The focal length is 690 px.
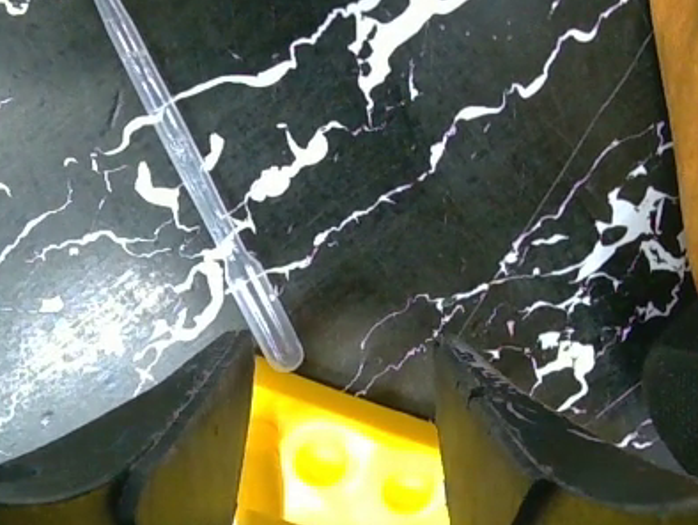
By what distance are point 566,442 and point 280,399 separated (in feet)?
0.45

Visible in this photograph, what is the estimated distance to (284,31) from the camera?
0.20m

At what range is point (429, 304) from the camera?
9.02 inches

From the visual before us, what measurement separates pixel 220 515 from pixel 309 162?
11.9 cm

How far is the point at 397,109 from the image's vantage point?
0.21 m

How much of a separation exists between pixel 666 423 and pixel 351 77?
154 millimetres

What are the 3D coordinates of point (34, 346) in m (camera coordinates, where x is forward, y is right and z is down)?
(0.212, -0.097, 0.026)

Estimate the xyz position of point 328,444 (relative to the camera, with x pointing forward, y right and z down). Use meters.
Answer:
(0.221, -0.007, 0.058)

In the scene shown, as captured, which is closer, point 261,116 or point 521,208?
point 261,116

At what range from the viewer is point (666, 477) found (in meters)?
0.08

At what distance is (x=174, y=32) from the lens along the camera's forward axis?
195mm

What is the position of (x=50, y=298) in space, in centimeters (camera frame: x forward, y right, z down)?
(20.9, -9.1, 1.1)

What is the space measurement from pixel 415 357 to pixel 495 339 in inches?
1.11

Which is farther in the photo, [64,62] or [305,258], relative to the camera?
[305,258]

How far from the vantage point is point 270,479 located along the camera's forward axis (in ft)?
0.62

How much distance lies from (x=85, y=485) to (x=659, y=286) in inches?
8.63

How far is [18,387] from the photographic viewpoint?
0.21m

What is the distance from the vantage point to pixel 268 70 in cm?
20.1

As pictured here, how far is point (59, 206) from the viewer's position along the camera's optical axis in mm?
202

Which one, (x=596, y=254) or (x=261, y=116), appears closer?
(x=261, y=116)

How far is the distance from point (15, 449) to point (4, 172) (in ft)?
0.29
